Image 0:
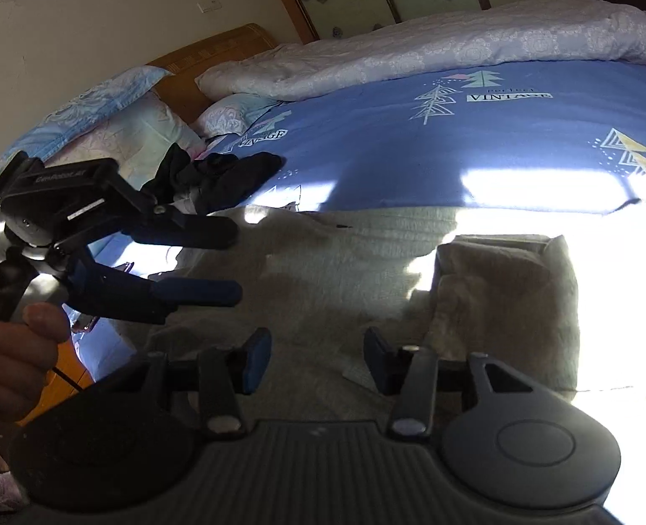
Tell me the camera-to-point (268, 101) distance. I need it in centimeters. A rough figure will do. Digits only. 109
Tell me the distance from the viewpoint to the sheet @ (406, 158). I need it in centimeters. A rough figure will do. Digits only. 42
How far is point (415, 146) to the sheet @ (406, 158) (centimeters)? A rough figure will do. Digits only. 4
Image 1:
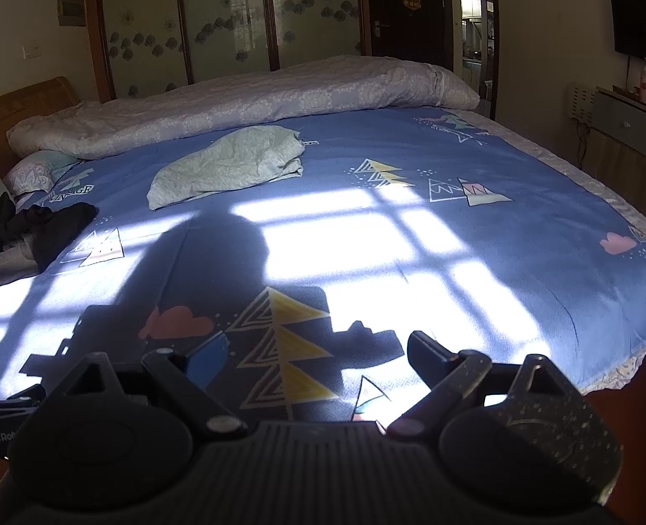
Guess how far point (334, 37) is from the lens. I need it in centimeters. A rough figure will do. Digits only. 185
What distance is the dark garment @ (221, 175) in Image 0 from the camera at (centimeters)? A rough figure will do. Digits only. 54
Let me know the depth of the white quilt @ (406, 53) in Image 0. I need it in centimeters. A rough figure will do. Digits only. 74
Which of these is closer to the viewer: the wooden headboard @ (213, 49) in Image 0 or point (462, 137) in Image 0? point (462, 137) in Image 0
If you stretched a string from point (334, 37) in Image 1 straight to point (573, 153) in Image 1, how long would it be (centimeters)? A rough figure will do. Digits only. 176
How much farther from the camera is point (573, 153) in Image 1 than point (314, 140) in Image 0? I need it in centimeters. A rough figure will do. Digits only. 61
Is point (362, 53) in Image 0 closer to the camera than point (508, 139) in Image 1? No.
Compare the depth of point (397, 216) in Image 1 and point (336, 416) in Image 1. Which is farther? point (397, 216) in Image 1
